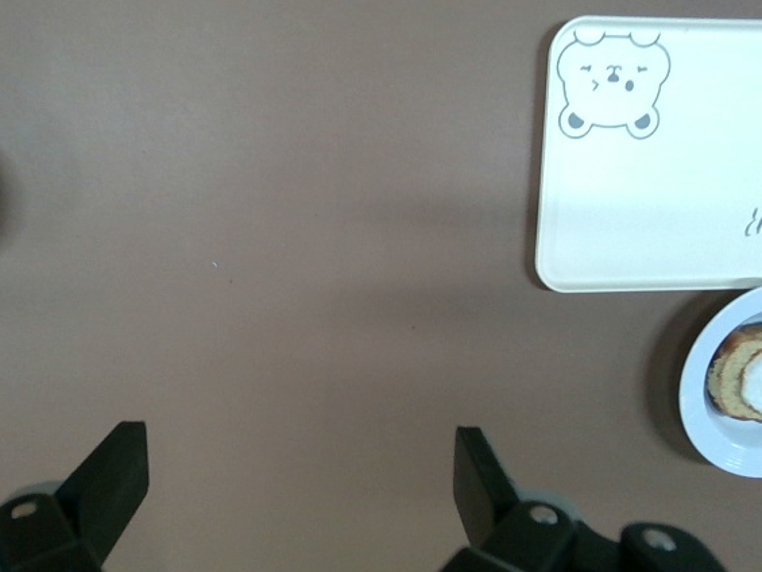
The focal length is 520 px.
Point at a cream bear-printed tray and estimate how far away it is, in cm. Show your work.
Position in the image: (652, 169)
Opposite edges: (648, 18), (648, 289)
Size in pixels = 289 - 18 = 271 px
True size ~ 26.9 cm
Depth = focal length * true size / size in pixels = 520 * 26.9 / 271 = 51.6 cm
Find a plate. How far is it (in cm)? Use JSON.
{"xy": [730, 443], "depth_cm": 55.6}
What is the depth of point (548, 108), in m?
0.505
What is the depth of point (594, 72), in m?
0.503
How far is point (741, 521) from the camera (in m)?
0.606
